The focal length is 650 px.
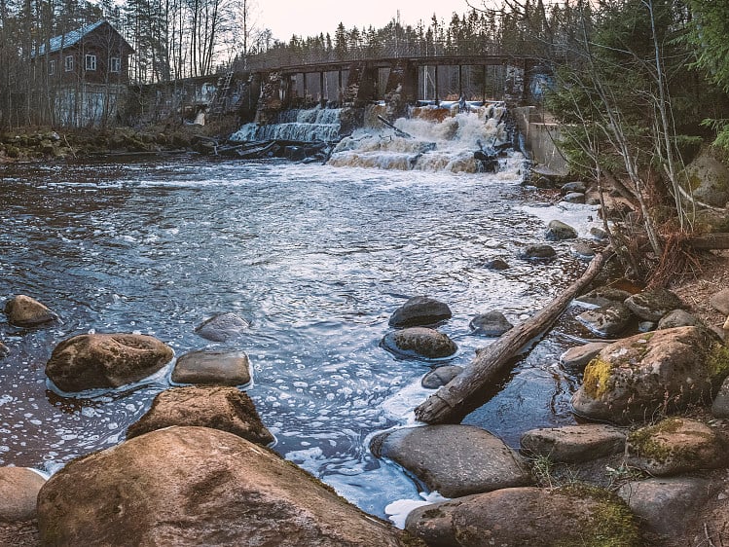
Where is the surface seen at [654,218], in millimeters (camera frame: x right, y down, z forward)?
(4194, -796, 9331)

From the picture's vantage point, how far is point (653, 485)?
3.61 m

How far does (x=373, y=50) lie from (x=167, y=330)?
41929 millimetres

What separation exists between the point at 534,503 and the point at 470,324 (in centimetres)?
397

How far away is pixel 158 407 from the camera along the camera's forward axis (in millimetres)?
4804

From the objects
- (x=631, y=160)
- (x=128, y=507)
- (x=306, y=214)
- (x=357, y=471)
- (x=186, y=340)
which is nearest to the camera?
(x=128, y=507)

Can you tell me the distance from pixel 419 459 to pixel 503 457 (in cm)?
58

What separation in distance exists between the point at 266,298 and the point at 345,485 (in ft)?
14.8

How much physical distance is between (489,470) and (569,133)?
23.9 ft

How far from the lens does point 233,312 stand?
7.92 metres

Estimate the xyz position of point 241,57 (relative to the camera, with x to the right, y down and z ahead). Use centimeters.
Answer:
(-855, -1503, 4541)

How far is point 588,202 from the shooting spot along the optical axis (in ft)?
49.1

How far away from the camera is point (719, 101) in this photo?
10.1 meters

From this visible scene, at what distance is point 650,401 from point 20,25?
42423 millimetres

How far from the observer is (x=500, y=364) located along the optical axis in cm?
595

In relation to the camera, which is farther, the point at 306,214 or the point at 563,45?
the point at 306,214

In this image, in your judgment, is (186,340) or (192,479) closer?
(192,479)

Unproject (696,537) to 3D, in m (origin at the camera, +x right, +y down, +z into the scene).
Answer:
(1.65, 1.31, 3.20)

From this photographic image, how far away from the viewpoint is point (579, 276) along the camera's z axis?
9.10 m

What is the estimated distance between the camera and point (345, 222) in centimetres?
1397

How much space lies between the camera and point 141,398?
5.67 meters

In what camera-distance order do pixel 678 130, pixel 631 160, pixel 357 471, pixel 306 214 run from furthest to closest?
1. pixel 306 214
2. pixel 678 130
3. pixel 631 160
4. pixel 357 471
